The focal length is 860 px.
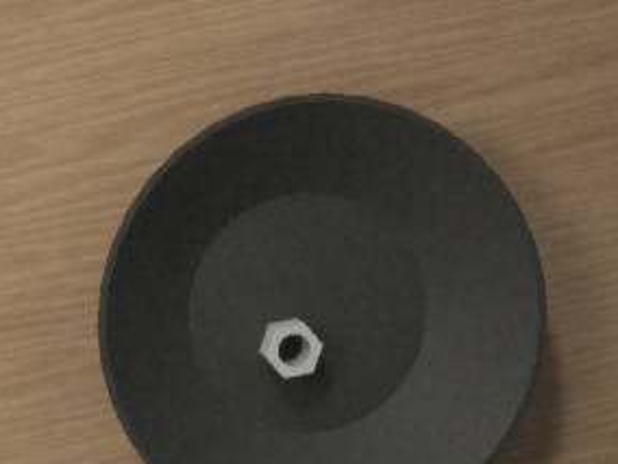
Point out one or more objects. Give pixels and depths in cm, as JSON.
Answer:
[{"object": "nut", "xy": [305, 356], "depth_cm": 34.2}, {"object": "plate", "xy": [364, 279], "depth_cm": 35.4}]

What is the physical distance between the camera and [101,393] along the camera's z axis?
0.329 m

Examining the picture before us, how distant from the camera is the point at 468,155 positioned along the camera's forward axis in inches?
13.41

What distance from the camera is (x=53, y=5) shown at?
0.314m

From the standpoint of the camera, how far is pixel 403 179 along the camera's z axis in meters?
0.347

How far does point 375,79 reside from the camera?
354 millimetres

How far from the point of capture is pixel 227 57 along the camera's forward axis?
0.336 metres
